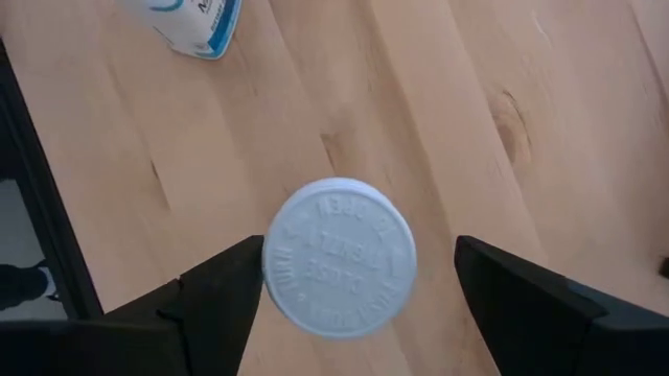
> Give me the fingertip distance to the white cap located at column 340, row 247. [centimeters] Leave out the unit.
2.2
